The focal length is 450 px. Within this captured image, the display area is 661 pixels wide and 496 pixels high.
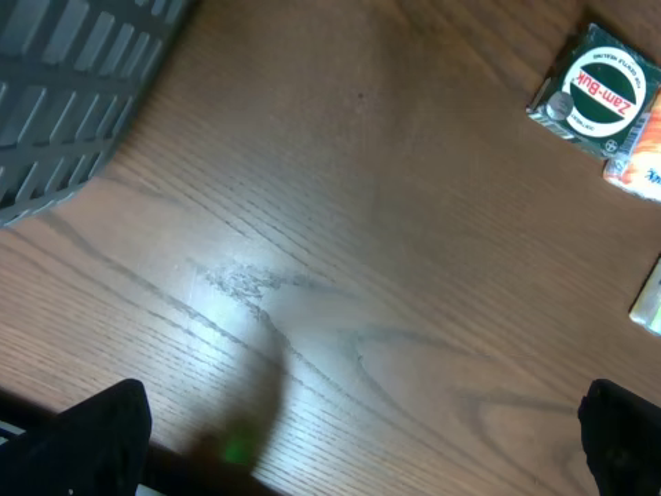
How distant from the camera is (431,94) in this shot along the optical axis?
304 millimetres

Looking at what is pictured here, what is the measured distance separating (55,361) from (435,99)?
348 millimetres

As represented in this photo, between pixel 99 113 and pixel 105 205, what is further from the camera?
pixel 105 205

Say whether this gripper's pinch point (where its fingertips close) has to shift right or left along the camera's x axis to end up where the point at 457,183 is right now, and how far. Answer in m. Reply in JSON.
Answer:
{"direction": "right", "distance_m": 0.086}

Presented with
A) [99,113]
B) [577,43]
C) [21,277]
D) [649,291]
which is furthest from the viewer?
[21,277]

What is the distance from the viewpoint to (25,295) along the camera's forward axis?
0.348m

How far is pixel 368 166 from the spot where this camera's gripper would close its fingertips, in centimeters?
24.1

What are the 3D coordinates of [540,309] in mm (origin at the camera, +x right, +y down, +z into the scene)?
(163, 48, 335)

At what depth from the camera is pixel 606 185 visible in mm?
312

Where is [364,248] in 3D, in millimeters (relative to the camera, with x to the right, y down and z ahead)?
(25, 1, 330)

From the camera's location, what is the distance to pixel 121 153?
0.321m

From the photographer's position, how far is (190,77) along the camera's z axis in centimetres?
30.8

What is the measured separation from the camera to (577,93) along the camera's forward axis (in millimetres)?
276

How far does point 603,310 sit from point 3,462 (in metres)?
0.373

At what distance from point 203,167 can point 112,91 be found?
0.085 meters

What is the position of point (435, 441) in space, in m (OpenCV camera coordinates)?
(0.088, 0.161, 0.364)

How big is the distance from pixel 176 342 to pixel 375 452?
184mm

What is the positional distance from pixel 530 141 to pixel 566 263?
97mm

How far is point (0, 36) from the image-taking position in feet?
0.478

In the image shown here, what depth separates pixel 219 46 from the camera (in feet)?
0.992

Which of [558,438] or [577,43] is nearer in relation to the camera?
[577,43]

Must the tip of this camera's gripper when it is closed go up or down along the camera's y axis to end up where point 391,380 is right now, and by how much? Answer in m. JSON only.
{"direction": "down", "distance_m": 0.072}

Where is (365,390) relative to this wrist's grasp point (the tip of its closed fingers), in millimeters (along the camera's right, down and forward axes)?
(23, 80, 261)

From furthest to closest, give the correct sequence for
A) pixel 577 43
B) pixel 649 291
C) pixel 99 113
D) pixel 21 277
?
pixel 21 277 > pixel 649 291 > pixel 577 43 > pixel 99 113

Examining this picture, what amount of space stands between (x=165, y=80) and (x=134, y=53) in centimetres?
7.3

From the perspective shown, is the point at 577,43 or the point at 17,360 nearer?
the point at 577,43

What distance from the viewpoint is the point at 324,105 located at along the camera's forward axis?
30.8 centimetres
